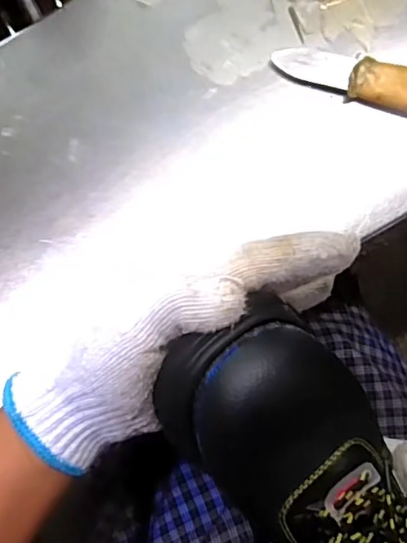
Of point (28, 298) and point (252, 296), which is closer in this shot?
point (252, 296)

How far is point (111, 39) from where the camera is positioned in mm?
390

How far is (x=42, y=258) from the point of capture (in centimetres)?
37.7

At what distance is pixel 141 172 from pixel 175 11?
110 millimetres

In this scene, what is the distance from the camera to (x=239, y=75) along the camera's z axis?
0.38 metres

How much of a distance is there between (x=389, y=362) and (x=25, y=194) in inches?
13.98

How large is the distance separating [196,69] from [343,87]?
0.10 meters

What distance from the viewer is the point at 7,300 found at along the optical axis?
0.38 m

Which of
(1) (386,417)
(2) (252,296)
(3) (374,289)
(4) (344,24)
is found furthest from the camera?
(3) (374,289)

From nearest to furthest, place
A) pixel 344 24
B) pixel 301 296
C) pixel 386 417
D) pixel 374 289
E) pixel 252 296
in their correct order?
pixel 252 296 → pixel 301 296 → pixel 344 24 → pixel 386 417 → pixel 374 289

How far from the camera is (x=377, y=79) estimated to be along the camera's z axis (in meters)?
0.36

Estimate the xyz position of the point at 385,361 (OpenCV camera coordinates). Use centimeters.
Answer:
(17.6, 8.7, 50.8)

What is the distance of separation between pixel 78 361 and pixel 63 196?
0.15 metres

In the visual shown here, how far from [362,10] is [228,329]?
0.25 m

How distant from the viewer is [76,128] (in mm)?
386

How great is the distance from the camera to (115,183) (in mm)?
380

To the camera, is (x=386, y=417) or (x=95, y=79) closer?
(x=95, y=79)

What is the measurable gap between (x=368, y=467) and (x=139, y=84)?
28.5cm

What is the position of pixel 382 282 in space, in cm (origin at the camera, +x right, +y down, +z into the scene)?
(35.0, 2.3, 104.5)

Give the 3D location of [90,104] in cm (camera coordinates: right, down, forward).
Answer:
(-7.6, -11.2, 38.8)

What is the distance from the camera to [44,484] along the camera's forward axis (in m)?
0.29

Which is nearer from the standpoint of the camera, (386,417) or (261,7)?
(261,7)

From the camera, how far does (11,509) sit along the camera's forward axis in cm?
28.6
